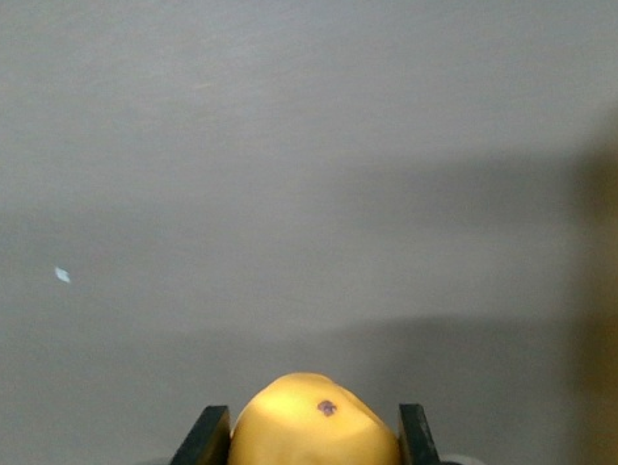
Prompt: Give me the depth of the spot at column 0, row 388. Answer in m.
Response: ~0.280 m

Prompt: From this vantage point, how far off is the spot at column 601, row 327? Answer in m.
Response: ~0.215 m

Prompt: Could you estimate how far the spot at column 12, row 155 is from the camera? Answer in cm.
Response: ~24.5 cm

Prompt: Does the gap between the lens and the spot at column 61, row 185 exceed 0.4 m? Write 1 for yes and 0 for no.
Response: 0

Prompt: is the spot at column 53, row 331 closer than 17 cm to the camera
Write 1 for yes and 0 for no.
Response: 0

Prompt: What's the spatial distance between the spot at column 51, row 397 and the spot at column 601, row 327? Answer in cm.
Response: ~27.8 cm

